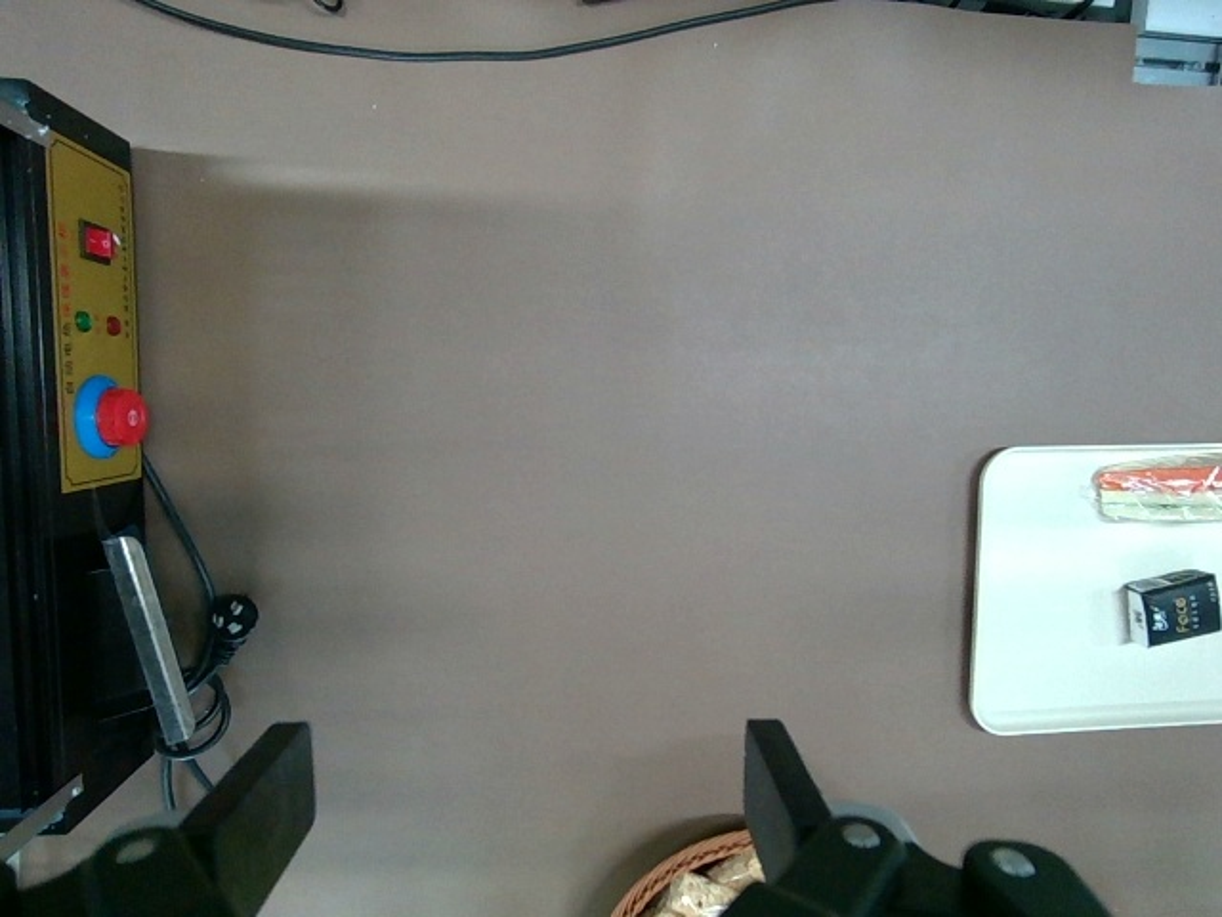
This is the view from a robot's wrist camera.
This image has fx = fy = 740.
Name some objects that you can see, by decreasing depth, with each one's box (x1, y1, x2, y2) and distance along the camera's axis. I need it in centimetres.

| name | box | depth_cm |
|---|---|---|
| white tray | [970, 443, 1222, 736] | 65.8 |
| small black box | [1125, 569, 1222, 648] | 63.3 |
| plastic wrapped snack | [1094, 453, 1222, 522] | 63.2 |
| brown wicker basket | [611, 829, 752, 917] | 61.1 |
| plastic wrapped snack | [708, 850, 764, 892] | 60.7 |
| black yellow control box | [0, 80, 151, 831] | 44.8 |

